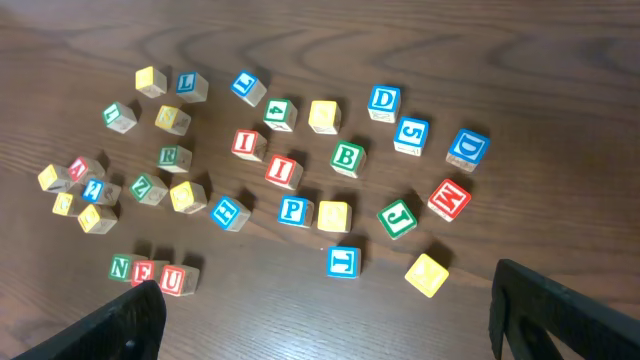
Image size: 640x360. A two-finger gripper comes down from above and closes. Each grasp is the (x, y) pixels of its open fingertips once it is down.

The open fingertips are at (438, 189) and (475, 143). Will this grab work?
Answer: No

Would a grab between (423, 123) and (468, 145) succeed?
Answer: No

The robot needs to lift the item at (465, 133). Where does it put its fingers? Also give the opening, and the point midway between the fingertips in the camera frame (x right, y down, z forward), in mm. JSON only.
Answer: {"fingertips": [[442, 142], [489, 165]], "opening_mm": 53, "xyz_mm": [158, -26, 343]}

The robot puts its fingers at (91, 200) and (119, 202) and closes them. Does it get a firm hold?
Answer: Yes

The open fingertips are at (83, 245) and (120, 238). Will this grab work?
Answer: No

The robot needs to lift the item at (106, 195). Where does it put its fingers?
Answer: [[98, 238], [116, 180]]

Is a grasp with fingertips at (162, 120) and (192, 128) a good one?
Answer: Yes

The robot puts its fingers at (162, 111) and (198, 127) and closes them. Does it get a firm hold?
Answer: Yes

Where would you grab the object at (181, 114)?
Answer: [[158, 130], [198, 117]]

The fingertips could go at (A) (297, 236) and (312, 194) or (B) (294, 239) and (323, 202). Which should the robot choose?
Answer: A

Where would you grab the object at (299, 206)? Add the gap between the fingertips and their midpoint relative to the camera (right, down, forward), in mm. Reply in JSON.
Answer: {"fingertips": [[297, 231], [303, 195]], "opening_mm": 42, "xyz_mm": [-19, 40, 379]}

